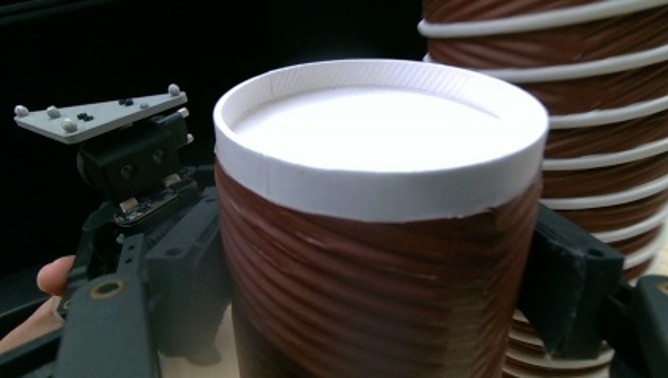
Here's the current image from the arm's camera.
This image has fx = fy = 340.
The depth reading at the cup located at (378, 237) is 52 millimetres.
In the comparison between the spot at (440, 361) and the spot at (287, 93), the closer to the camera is the spot at (440, 361).
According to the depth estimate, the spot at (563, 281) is 69 millimetres from the camera.
